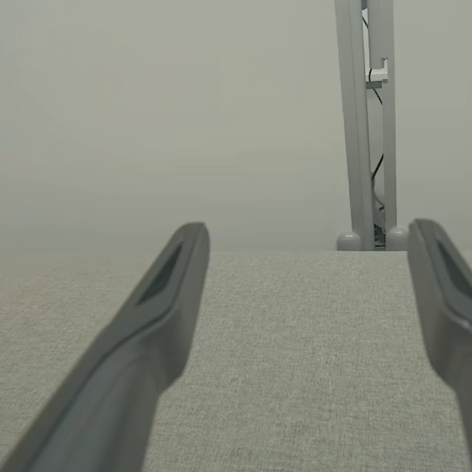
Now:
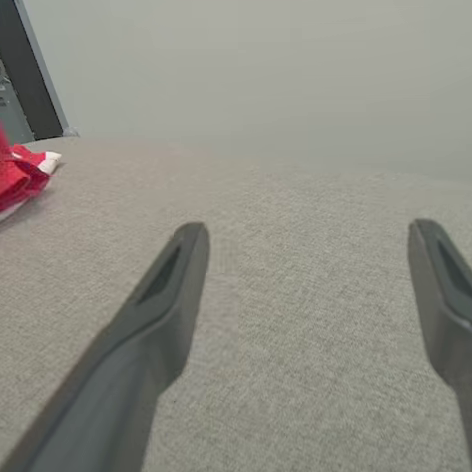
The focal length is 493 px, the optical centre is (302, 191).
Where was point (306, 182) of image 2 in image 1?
[86, 270]
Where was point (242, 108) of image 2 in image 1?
[34, 213]
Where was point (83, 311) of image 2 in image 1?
out of view
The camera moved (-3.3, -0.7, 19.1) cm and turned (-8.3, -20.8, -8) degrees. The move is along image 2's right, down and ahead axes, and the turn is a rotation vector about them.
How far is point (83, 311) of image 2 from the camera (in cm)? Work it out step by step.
Same point in image 1: out of view, so can't triangulate
Depth by eye ≈ 22.7 cm
